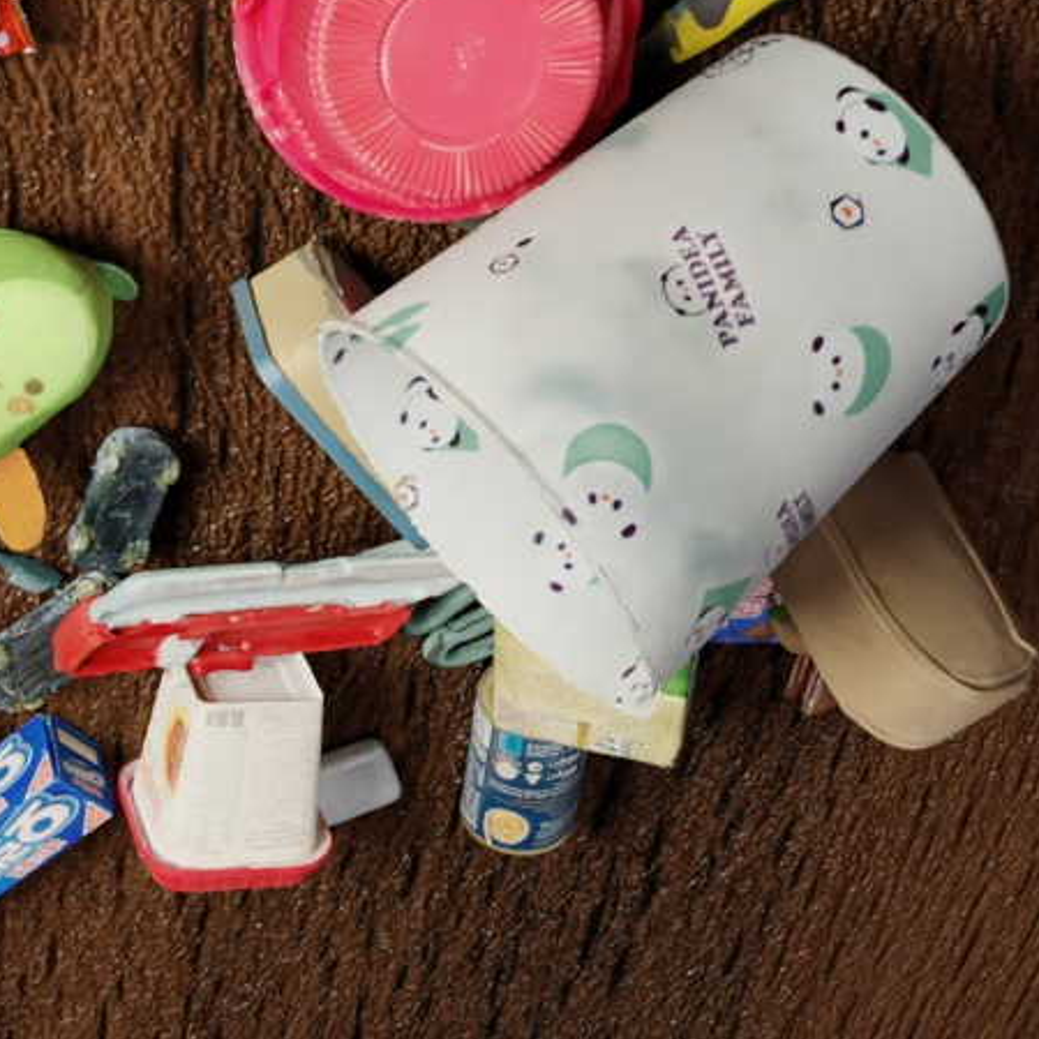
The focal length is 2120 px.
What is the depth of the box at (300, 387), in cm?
109.8
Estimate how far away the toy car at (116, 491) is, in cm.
113.5
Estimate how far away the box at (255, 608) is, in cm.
114.5
